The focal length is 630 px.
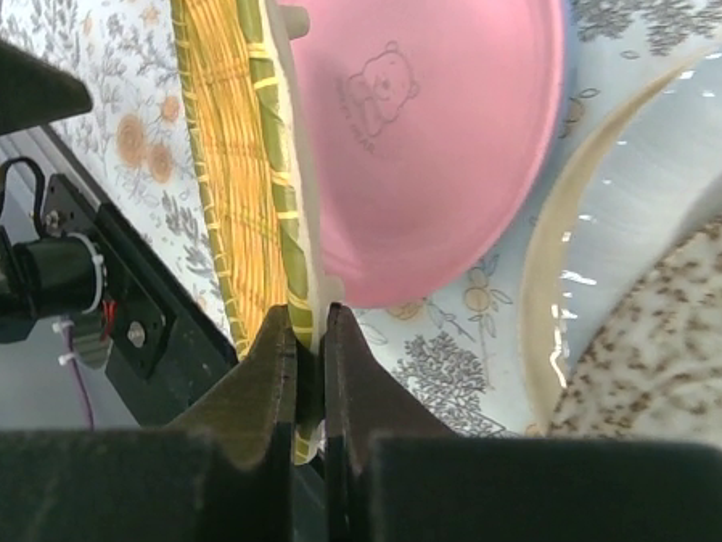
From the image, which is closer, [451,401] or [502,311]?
[502,311]

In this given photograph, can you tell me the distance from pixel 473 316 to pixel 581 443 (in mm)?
261

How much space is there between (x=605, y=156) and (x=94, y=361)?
46.6 cm

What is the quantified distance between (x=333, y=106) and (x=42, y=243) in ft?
0.923

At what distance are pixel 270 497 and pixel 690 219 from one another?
0.186 meters

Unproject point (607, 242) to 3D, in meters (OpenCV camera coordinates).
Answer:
(0.079, -0.010, 0.209)

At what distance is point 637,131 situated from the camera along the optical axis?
7.81 inches

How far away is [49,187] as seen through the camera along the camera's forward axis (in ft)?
1.760

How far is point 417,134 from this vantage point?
0.278 m

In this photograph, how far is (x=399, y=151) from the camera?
0.934 ft

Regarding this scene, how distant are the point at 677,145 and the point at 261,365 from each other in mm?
154

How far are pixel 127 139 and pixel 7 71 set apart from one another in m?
0.214

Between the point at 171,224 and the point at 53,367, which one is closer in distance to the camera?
the point at 171,224

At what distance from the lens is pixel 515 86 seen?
0.240m

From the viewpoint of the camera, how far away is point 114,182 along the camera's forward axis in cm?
47.3

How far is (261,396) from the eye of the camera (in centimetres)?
9.1

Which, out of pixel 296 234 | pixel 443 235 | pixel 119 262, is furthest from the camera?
pixel 119 262

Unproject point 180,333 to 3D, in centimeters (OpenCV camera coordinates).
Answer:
(-12.9, 4.5, 44.7)

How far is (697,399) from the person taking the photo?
0.197m

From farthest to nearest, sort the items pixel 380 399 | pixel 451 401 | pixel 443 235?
pixel 451 401 → pixel 443 235 → pixel 380 399

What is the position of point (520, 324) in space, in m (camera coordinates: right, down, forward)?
(0.065, 0.021, 0.265)

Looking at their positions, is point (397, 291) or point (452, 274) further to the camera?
point (397, 291)

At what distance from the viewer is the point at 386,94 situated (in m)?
0.286
